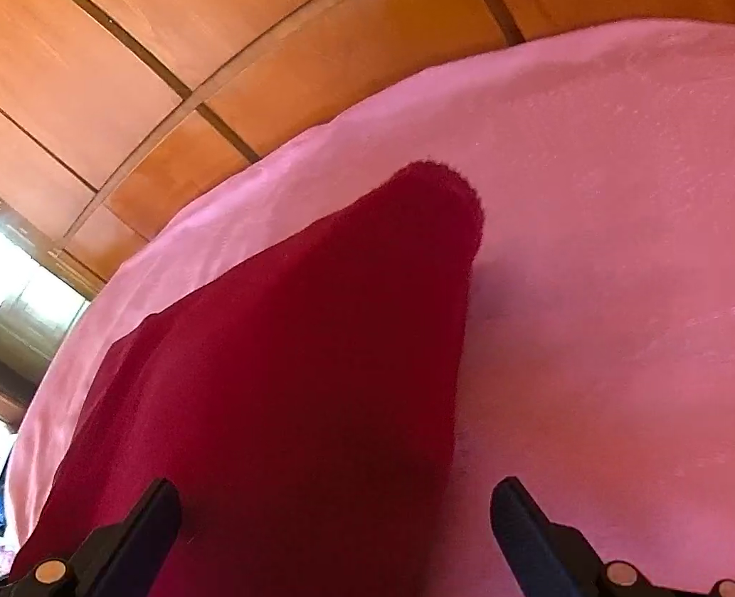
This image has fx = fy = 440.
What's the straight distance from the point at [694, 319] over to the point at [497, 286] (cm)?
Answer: They're about 8.2 cm apart.
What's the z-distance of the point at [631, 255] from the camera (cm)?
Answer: That's 14.5 cm.
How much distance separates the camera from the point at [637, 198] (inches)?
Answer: Somewhere near 6.3 in.
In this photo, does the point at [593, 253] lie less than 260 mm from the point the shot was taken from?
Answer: Yes.
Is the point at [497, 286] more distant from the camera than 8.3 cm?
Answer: Yes.
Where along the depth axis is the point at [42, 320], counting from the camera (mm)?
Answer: I'd say 2218 mm.
